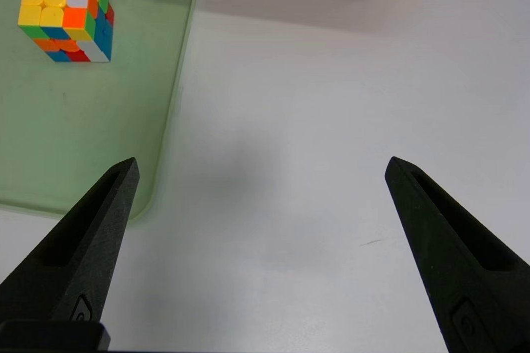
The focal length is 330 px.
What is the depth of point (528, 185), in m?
0.30
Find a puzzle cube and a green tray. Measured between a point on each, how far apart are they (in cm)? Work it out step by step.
Puzzle cube: at (67, 25), depth ≈ 26.1 cm
Green tray: at (27, 121), depth ≈ 30.6 cm
Difference in the image plane ≈ 9.3 cm
Depth difference = 30.6 − 26.1 = 4.5 cm
Distance = √(difference in the image plane² + depth difference²) = √(9.3² + 4.5²) = 10.3 cm
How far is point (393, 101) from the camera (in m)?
0.32
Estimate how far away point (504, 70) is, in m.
0.32
